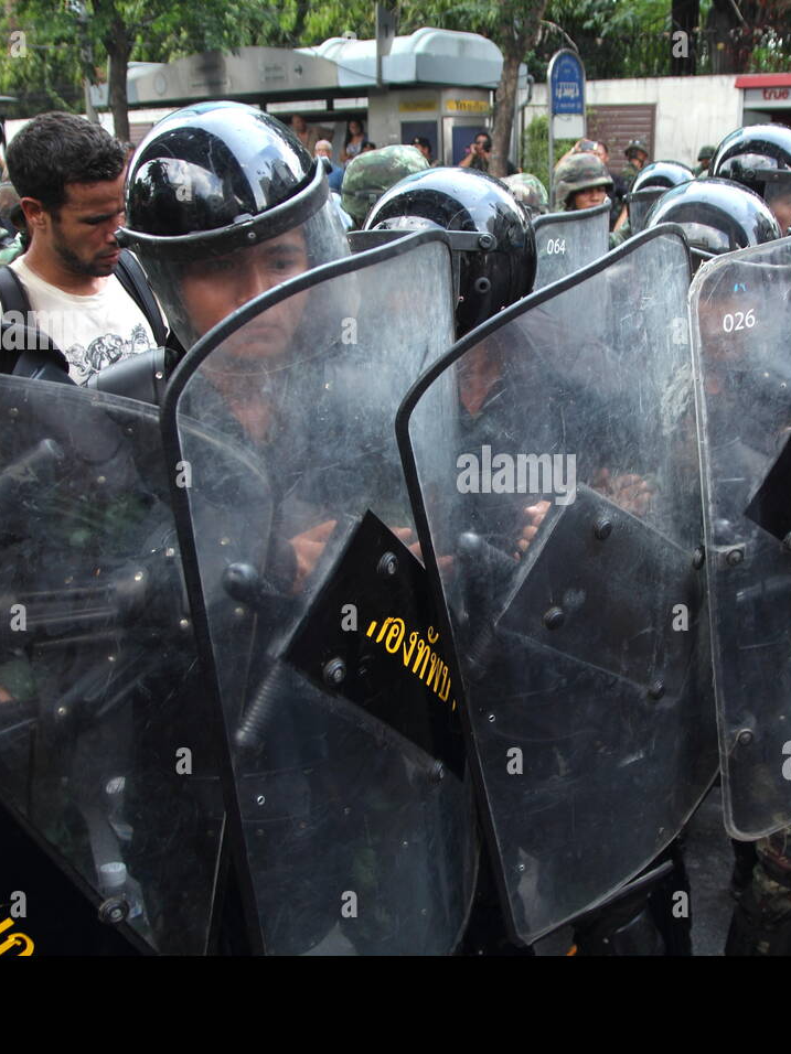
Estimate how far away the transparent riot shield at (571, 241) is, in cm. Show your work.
Edges: (608, 202), (532, 290)
Actual span: about 39.2 cm
Span in pixels = sqrt((608 - 532)^2 + (290 - 202)^2) = 116 px
Focal length: about 1030 px
Depth = focal length * actual span / span in pixels = 1030 * 39.2 / 116 = 348.1 cm
